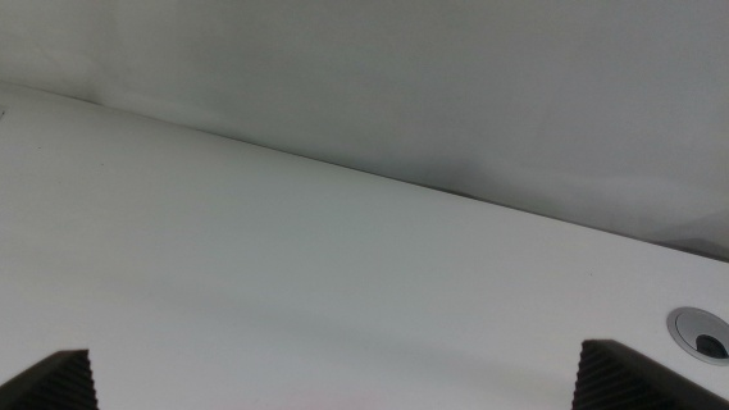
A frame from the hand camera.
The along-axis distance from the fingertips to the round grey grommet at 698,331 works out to 29.5 cm.
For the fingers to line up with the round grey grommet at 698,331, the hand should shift 28.5 cm to the right.
